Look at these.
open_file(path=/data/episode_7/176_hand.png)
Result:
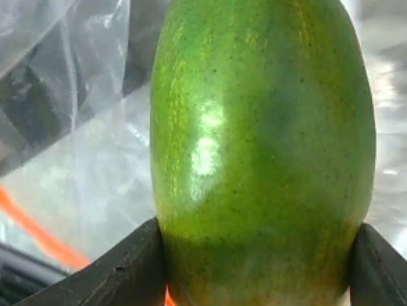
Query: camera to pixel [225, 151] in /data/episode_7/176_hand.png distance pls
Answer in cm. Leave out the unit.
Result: 11.4
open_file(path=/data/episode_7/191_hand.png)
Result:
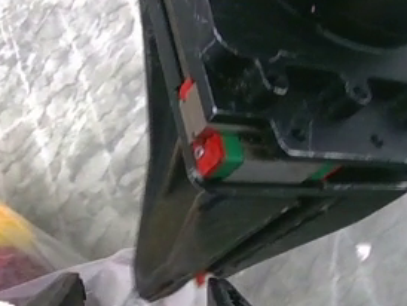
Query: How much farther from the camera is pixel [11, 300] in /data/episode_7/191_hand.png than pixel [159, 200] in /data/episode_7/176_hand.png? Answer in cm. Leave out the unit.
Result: 8.1
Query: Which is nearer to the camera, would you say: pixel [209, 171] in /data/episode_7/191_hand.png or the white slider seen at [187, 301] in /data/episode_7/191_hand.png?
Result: pixel [209, 171] in /data/episode_7/191_hand.png
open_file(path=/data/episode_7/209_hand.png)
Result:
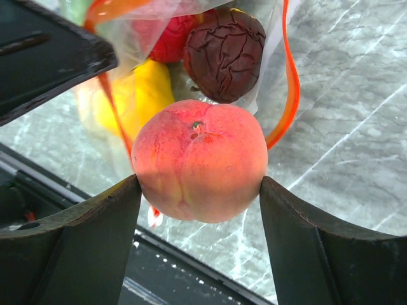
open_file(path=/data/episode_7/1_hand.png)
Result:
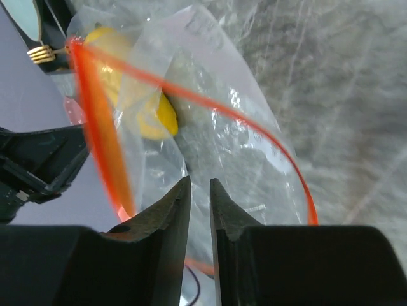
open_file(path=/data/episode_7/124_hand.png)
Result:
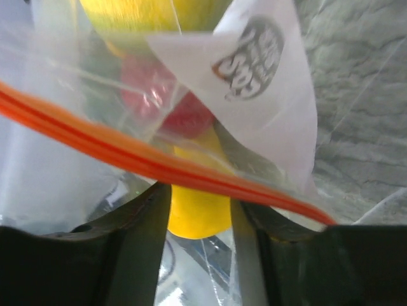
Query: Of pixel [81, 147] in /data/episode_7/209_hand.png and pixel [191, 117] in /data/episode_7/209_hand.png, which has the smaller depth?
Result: pixel [191, 117] in /data/episode_7/209_hand.png
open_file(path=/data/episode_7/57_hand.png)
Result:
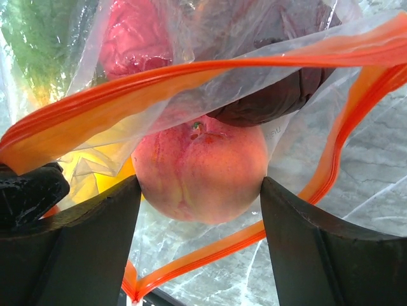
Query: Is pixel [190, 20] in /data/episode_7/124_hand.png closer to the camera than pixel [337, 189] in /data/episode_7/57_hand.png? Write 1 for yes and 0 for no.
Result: 1
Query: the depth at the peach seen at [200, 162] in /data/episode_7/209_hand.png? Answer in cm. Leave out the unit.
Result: 12.2
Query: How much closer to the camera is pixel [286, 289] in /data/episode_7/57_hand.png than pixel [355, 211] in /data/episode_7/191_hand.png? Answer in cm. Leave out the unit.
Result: 4.2
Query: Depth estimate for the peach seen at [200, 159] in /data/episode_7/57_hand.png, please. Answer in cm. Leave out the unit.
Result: 12.3
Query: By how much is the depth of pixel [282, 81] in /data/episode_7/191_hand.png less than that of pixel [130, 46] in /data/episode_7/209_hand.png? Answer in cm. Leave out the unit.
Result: 3.9
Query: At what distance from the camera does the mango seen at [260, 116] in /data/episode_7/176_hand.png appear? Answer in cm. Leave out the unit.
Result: 11.1
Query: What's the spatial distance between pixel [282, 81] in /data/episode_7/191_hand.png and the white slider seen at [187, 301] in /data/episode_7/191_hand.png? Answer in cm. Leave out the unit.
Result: 9.2
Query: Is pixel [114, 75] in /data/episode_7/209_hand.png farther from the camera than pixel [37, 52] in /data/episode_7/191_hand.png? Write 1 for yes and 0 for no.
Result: 0
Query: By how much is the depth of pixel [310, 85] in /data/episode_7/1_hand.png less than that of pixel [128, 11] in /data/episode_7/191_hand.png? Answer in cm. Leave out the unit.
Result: 21.5
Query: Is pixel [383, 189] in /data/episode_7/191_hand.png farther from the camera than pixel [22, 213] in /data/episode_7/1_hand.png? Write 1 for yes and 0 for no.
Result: 0
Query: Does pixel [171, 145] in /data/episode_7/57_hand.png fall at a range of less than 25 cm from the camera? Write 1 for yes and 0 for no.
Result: 1
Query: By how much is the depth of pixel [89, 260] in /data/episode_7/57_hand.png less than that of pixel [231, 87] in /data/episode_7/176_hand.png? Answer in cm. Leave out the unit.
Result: 2.5
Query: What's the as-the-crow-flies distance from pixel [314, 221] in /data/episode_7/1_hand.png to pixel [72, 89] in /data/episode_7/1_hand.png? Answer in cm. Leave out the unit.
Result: 49.9
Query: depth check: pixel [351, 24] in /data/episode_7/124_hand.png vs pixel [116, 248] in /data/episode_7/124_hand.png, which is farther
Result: pixel [351, 24] in /data/episode_7/124_hand.png
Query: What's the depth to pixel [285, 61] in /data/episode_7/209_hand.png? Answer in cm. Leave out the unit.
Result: 22.2
